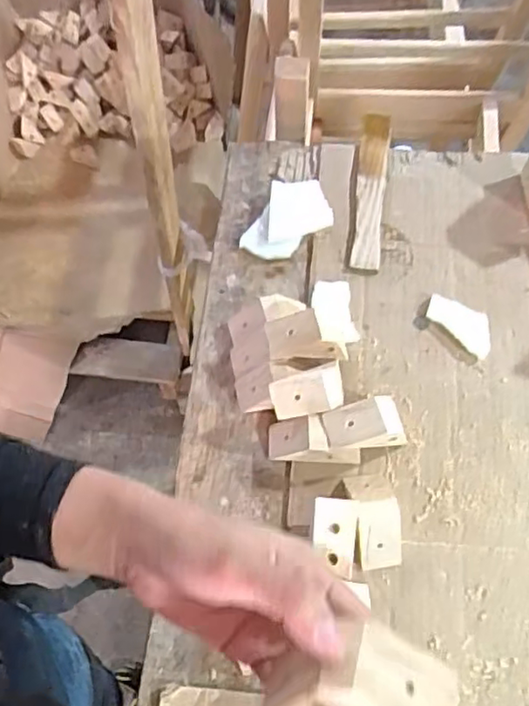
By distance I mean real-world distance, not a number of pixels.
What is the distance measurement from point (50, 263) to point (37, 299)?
103mm

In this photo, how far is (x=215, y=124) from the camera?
1704mm

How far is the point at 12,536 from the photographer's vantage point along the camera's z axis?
32.6 cm

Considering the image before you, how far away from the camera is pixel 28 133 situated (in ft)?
5.526

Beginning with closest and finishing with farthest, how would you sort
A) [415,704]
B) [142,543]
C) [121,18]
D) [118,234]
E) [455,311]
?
[415,704]
[142,543]
[455,311]
[121,18]
[118,234]

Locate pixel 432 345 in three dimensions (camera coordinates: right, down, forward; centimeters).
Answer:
(16.6, -0.5, 63.2)

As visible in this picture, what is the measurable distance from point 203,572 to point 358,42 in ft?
3.837

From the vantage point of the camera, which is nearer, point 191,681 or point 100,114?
point 191,681

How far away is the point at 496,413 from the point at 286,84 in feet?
1.448

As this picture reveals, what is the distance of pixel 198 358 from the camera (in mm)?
631

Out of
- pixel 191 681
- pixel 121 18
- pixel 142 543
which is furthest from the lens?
pixel 121 18

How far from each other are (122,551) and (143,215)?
1.406 metres

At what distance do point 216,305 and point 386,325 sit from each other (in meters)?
0.177

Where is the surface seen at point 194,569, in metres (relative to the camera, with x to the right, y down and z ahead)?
(-0.031, 0.097, 0.267)

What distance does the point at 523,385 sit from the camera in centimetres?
61.5

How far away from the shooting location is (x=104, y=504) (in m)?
0.310

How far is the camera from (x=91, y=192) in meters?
1.660

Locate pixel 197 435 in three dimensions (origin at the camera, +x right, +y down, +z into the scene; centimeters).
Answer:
(-6.6, 8.1, 59.2)

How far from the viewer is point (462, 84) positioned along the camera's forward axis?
1332 mm

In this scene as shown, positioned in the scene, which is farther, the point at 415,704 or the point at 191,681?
the point at 191,681

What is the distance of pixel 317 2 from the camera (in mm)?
1123

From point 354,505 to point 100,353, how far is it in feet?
3.347
